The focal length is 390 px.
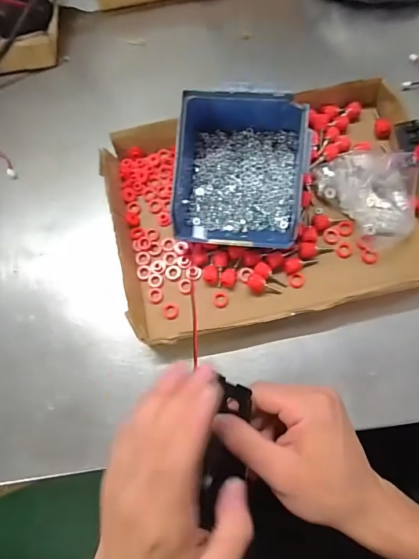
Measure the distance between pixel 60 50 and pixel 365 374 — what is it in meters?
0.532

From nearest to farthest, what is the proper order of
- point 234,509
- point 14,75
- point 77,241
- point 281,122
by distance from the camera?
point 234,509 → point 281,122 → point 77,241 → point 14,75

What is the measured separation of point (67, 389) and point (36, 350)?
2.06 inches

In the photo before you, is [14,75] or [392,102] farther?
[14,75]

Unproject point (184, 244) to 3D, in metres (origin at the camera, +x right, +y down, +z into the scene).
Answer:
(-0.026, -0.036, 0.414)

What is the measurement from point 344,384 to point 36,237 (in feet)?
1.220

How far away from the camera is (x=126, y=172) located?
0.446 metres

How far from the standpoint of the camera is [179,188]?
1.326 ft

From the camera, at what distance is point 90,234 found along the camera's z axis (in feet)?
1.549

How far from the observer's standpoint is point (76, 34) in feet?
1.700

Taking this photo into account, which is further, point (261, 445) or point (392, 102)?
point (392, 102)

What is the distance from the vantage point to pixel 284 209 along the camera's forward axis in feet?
1.333

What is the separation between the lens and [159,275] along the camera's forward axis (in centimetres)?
41.1

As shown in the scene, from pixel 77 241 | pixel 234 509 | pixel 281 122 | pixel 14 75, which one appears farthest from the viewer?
pixel 14 75

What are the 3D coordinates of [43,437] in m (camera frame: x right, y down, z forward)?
(-0.164, 0.157, 0.378)

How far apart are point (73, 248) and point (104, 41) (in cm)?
28.3

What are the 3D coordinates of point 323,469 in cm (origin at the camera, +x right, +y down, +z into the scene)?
(7.4, 12.4, 24.2)

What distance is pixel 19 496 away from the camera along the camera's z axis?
1.074 meters

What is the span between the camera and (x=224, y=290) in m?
0.399

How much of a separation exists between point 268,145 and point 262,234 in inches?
3.91

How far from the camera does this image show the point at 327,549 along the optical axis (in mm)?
310

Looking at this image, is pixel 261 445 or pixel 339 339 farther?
pixel 339 339

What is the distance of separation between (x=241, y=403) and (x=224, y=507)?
71mm
